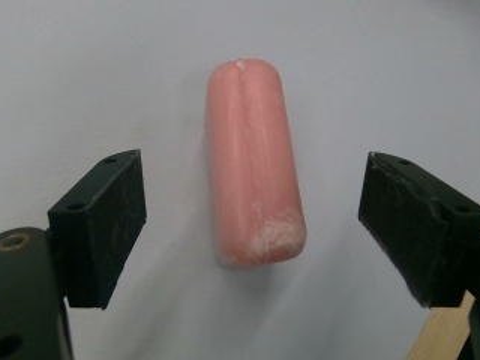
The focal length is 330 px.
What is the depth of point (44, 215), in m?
0.153
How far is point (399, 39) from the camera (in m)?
0.207
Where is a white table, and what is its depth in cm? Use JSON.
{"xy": [27, 74], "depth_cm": 17.3}
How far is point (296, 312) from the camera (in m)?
0.151
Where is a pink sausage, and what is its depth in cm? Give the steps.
Position in the image: (252, 161)
Edges: (242, 58), (264, 264)
Size in pixels = sqrt((264 - 242)^2 + (264 - 58)^2) = 207 px
True size: about 7.9 cm
Depth = focal length * true size / size in pixels = 330 * 7.9 / 207 = 12.6 cm
